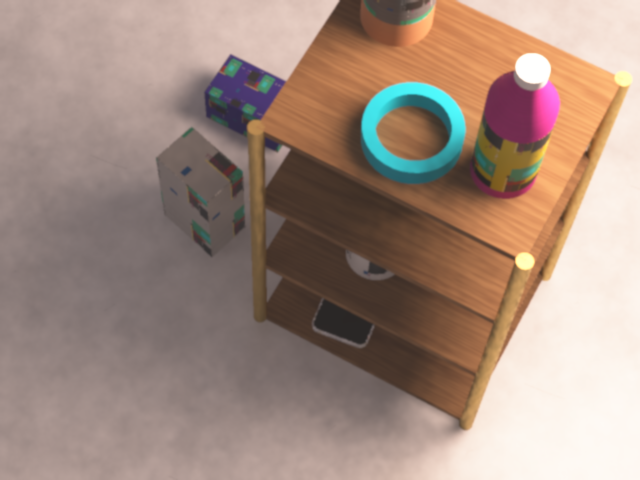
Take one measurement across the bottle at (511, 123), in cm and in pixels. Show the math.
Real size ≈ 6.5 cm
Edges: (482, 114), (549, 137)
Size in pixels = √((549 − 482)² + (137 − 114)²) = 71 px
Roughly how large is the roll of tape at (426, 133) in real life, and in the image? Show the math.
Real size ≈ 10.2 cm
Edges: (361, 133), (464, 133)
Size in pixels = 464 − 361 = 103 px
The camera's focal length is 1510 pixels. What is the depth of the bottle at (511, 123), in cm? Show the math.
Depth = focal length × real size ÷ size in pixels = 1510 × 6.5 ÷ 71 = 138.2 cm
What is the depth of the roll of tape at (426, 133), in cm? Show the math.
Depth = focal length × real size ÷ size in pixels = 1510 × 10.2 ÷ 103 = 149.5 cm
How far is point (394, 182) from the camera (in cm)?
149.3
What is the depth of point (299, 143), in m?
1.508
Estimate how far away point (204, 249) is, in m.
1.999
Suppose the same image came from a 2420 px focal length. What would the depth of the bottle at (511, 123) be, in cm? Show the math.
Depth = focal length × real size ÷ size in pixels = 2420 × 6.5 ÷ 71 = 221.5 cm
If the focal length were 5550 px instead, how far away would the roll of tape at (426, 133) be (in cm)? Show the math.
Depth = focal length × real size ÷ size in pixels = 5550 × 10.2 ÷ 103 = 549.6 cm
